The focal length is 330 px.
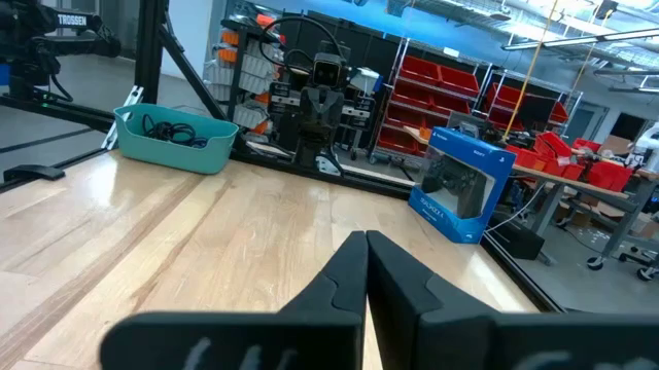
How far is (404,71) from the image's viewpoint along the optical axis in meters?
3.81

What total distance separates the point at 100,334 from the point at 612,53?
5880mm

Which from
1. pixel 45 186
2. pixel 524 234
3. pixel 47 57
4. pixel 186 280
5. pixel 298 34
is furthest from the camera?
pixel 298 34

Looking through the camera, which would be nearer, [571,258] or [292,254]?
[292,254]

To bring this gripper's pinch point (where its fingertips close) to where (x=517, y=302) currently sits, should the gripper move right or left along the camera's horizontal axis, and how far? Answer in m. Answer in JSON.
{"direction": "right", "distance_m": 0.247}

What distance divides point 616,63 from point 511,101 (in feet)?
5.76

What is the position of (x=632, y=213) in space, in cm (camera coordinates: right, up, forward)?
(243.0, -21.3, 265.3)

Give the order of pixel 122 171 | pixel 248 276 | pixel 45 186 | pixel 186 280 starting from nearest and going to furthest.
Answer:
pixel 186 280
pixel 248 276
pixel 45 186
pixel 122 171

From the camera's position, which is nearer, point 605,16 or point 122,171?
point 122,171

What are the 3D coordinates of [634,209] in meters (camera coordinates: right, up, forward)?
(2.392, -0.176, 2.594)

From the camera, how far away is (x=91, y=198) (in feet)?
1.39

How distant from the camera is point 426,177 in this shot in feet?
2.27

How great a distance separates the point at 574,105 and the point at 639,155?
7.820 feet

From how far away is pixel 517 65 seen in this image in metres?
4.51

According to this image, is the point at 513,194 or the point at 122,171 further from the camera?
the point at 513,194

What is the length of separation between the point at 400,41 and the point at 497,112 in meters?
1.45

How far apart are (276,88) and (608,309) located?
8.965 feet

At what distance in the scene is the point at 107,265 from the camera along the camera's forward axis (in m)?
0.32

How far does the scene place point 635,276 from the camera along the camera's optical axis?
292.7cm

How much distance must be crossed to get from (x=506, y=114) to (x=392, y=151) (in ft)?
4.62

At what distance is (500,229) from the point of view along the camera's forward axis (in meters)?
2.74

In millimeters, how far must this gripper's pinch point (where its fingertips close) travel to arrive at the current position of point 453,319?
61

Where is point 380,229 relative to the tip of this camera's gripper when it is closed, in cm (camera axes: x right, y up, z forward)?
(7.5, -5.5, 45.9)

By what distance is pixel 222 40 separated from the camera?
96.31 inches

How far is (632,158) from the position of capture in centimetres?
249.7

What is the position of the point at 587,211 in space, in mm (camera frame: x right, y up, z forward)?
(2687, -256, 3451)

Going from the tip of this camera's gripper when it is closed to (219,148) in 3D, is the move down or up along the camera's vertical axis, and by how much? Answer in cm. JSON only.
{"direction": "up", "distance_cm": 8.5}
